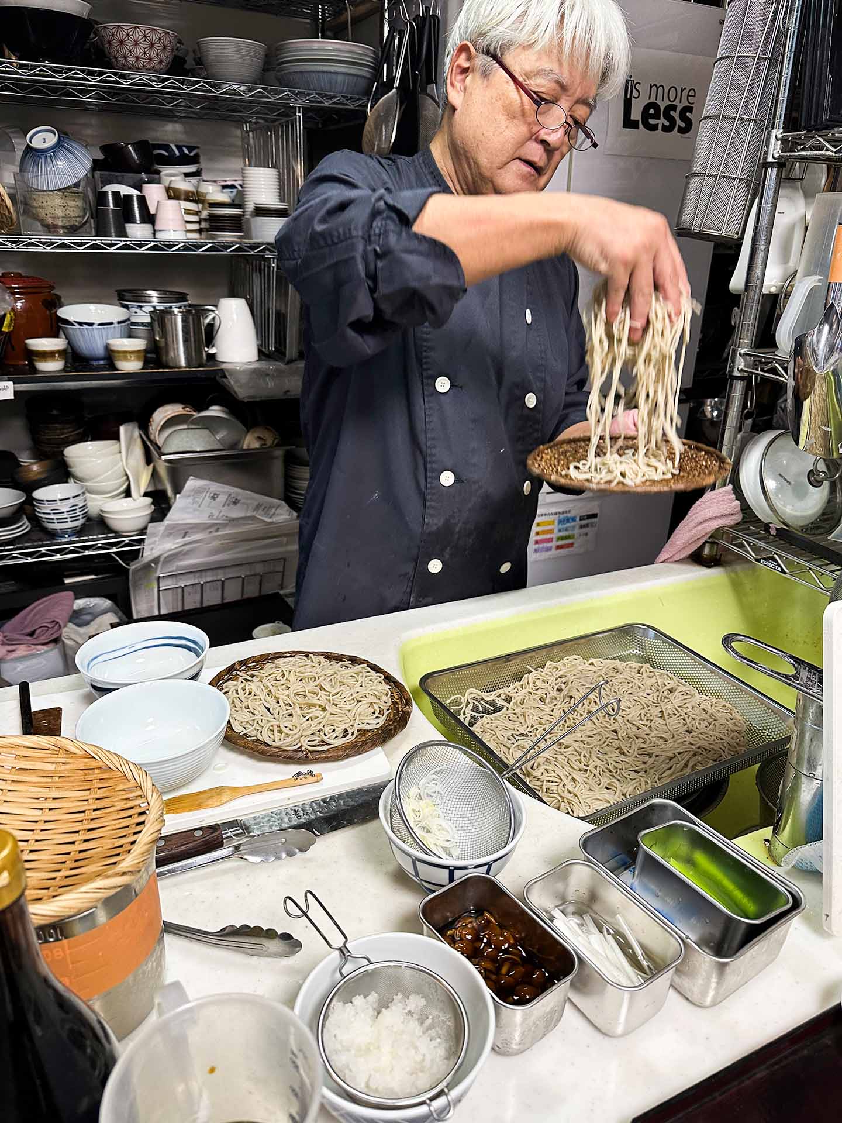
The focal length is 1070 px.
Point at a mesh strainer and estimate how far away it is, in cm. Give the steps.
Position in the image: (473, 789)
Edge pixels: (396, 834), (618, 700)
Apparent span = √((618 - 396)² + (834 - 700)²) = 259 px
Actual span ≈ 25.0 cm
Distance = focal length · actual span / apparent span = 1070 · 25.0 / 259 = 103.3 cm
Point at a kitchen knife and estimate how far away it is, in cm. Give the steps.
Position in the image: (267, 831)
Edge pixels: (155, 860), (378, 802)
Apparent span = √((378 - 155)² + (860 - 802)²) = 230 px
Actual span ≈ 21.4 cm
Distance = focal length · actual span / apparent span = 1070 · 21.4 / 230 = 99.6 cm
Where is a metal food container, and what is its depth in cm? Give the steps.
Position in the image: (696, 961)
Edge pixels: (616, 820), (755, 975)
Apparent span = √((755 - 616)² + (975 - 820)²) = 208 px
Actual span ≈ 17.0 cm
Distance = focal length · actual span / apparent span = 1070 · 17.0 / 208 = 87.5 cm
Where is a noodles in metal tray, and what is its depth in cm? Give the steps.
Position in the image: (607, 741)
Edge pixels: (448, 705), (744, 737)
Apparent span = √((744 - 448)² + (737 - 705)²) = 298 px
Actual span ≈ 36.8 cm
Distance = focal length · actual span / apparent span = 1070 · 36.8 / 298 = 132.1 cm
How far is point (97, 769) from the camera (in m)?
0.77
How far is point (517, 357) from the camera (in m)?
1.54
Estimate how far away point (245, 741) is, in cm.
108.4
